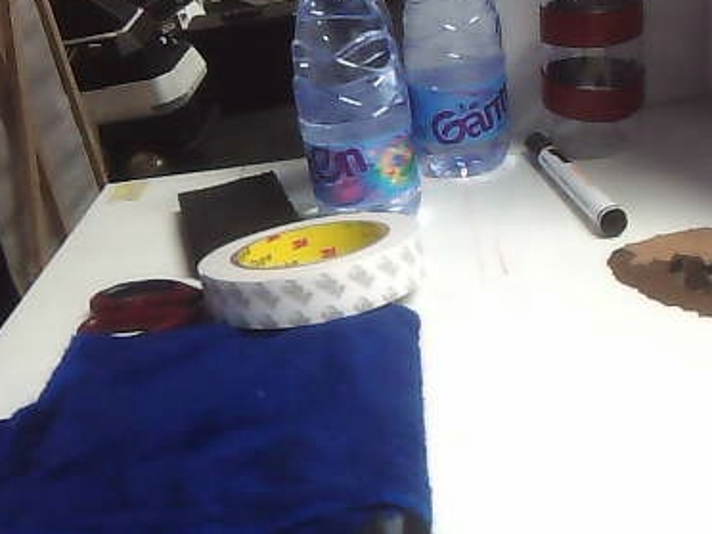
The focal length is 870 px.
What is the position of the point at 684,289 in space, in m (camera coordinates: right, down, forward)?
(0.160, 0.011, 0.418)

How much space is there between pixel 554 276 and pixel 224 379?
18.1cm

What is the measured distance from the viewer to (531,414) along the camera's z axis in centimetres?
36.1

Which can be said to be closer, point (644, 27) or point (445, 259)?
point (445, 259)

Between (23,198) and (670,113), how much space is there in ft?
5.87

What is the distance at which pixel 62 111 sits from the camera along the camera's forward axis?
2.38m

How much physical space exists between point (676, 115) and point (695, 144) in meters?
0.05

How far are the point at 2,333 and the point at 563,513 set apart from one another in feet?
1.14

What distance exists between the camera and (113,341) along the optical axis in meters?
0.44

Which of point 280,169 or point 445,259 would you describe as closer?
point 445,259

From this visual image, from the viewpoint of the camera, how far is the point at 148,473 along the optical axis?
338 millimetres

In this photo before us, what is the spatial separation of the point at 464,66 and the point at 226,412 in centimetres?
30.1

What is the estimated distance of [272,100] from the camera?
3.62m

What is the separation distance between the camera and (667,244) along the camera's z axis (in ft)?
1.50

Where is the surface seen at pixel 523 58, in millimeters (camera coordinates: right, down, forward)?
(121, -150, 635)

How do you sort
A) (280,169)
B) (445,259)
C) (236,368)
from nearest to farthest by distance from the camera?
1. (236,368)
2. (445,259)
3. (280,169)

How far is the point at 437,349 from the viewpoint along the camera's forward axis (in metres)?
0.41

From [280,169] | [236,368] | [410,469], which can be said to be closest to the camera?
[410,469]

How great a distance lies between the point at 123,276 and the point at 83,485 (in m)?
0.23

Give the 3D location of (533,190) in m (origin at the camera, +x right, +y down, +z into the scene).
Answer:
(0.111, -0.048, 0.545)

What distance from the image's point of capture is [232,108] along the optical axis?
3581 mm

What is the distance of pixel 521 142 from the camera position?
61.7 cm

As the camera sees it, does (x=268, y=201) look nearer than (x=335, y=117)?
No
